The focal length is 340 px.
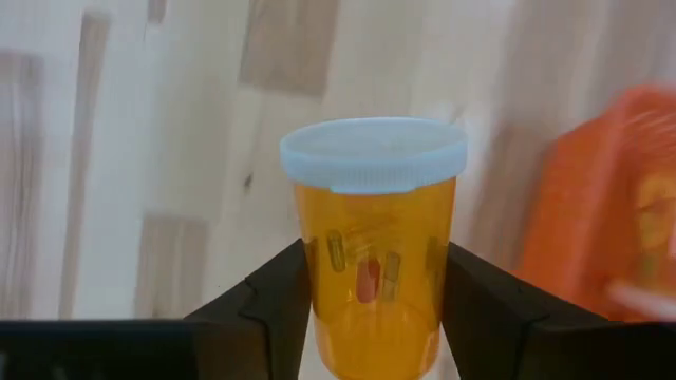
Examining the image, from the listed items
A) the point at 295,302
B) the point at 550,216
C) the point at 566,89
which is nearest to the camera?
the point at 295,302

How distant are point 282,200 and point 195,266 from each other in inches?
2.44

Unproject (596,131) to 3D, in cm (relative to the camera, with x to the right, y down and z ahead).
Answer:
(9.8, -2.3, 13.0)

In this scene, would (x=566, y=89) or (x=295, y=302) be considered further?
(x=566, y=89)

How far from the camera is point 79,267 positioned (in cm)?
19.4

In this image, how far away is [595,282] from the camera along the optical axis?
18.0 cm

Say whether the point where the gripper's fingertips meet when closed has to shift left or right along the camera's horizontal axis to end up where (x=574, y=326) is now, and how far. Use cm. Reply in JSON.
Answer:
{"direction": "right", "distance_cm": 2.7}

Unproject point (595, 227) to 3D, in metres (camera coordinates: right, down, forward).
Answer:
(0.133, 0.018, 0.177)

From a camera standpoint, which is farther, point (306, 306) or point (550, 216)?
point (550, 216)

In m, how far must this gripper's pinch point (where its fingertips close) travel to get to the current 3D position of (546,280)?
0.081

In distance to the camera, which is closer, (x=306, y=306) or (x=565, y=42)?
(x=306, y=306)

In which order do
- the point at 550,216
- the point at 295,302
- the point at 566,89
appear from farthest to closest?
the point at 566,89
the point at 550,216
the point at 295,302

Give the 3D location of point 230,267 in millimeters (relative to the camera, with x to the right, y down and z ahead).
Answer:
(-60, 42, 190)

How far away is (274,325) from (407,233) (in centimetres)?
3.4

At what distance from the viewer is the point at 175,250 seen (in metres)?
0.190

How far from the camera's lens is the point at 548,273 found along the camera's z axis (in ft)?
0.455

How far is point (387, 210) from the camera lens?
0.239 feet

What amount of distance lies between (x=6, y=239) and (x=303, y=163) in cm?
22.2

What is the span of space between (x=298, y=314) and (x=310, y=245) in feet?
0.055

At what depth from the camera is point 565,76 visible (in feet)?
0.566

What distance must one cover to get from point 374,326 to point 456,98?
133 mm

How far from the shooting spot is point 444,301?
0.091 metres

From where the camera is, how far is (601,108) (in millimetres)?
173

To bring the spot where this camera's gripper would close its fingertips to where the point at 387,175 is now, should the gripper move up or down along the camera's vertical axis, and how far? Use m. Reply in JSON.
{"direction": "up", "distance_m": 0.022}

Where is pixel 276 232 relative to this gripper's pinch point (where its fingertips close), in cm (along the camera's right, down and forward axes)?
(-4.5, 0.3, 7.8)

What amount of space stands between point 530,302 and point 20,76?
0.841ft

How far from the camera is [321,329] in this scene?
93mm
